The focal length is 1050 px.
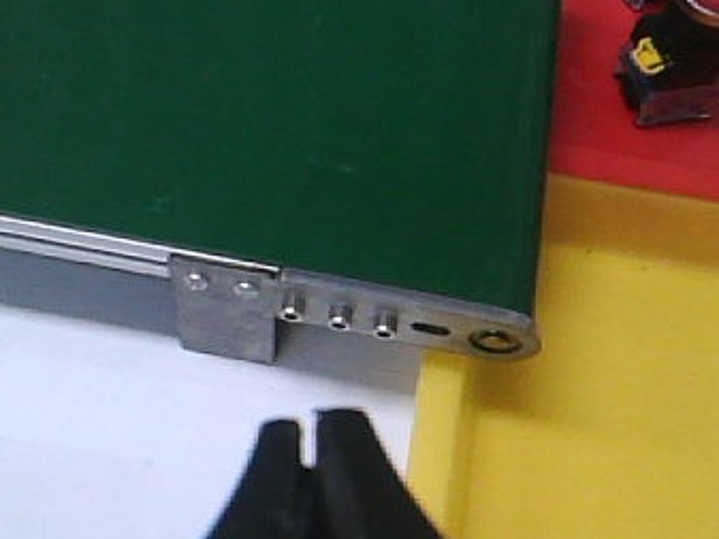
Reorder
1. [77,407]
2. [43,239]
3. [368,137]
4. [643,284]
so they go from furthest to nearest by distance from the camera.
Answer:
1. [643,284]
2. [77,407]
3. [368,137]
4. [43,239]

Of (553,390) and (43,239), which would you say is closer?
(43,239)

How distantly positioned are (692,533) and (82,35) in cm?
26.2

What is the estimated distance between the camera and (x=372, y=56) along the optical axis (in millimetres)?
353

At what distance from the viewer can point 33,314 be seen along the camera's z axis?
1.235ft

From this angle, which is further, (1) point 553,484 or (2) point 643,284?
(2) point 643,284

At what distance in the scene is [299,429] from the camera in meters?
0.110

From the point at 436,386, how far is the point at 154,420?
0.322ft

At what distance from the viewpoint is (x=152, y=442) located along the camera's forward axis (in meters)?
0.360

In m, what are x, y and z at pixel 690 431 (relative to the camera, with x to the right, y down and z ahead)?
(0.114, 0.056, 0.377)

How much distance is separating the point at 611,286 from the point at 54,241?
205 millimetres

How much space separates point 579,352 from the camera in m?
0.387

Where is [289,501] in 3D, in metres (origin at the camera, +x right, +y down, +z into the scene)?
(-0.006, 0.020, 0.093)

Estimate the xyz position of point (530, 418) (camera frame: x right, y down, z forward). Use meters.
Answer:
(0.059, 0.052, 0.374)

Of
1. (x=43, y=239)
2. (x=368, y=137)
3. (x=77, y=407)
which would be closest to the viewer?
(x=43, y=239)

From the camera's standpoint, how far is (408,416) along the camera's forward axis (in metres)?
0.373

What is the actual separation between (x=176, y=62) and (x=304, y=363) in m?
0.115

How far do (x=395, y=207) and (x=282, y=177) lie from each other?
3.7 centimetres

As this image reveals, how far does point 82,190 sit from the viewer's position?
31.9cm

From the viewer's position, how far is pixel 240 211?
0.322 m

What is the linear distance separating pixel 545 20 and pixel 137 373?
0.621 feet

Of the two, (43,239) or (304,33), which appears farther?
(304,33)

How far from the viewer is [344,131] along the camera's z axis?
339 millimetres
